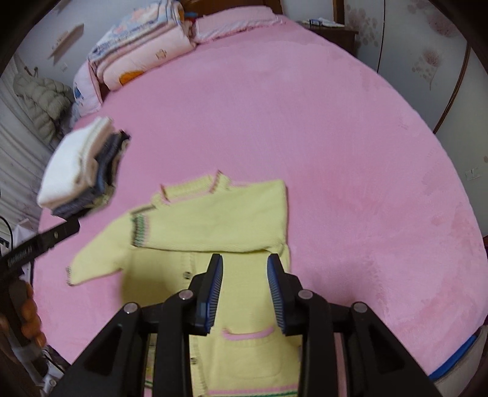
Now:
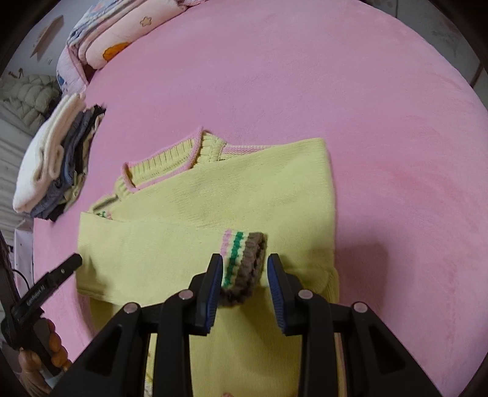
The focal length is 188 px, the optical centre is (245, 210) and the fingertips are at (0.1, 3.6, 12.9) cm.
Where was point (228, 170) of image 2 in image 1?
[232, 193]
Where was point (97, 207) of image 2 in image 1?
[135, 212]
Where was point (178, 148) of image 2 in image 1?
[201, 179]
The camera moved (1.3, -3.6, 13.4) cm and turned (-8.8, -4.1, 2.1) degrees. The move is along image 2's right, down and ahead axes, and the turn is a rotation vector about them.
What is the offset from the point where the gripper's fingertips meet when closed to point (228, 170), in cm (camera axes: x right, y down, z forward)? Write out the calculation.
Match in image 1: (232, 193)
Lens distortion: small
With the camera's turn undone = (232, 193) rotated by (8.8, 4.1, -2.1) degrees = (244, 164)
Shift in x = 244 - 228 = 16 px
Pixels from centre = 244 - 245 = -1 px
Depth = (focal length * move right - pixels from centre * move ahead) / shift = (188 * 1.3 - (-1) * 13.4) / 16 = (244.4 - (-13.4)) / 16 = 257.8 / 16 = 16.1 cm
Right of the camera = (x - centre x) * depth / focal length = (228 - 245) * 16.1 / 188 = -1.5 cm
Down from the camera = (y - centre y) * depth / focal length = (170 - 210) * 16.1 / 188 = -3.4 cm
From the fingertips = (right, down, depth) - fingertips = (-1.5, -3.4, 16.1) - (0.1, 3.6, 12.9) = (-1.6, -7.0, 3.2) cm
Between the fingers? no
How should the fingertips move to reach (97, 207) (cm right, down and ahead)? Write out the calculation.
Match in image 1: (135, 212)
Lens distortion: too large to triangulate
Depth by eye: about 20.1 cm
Right of the camera: about -20.6 cm
Down from the camera: about -0.3 cm
From the fingertips = (right, down, depth) - fingertips = (-20.6, -0.3, 20.1) - (0.1, 3.6, 12.9) = (-20.7, -3.9, 7.2) cm
Between the fingers? no
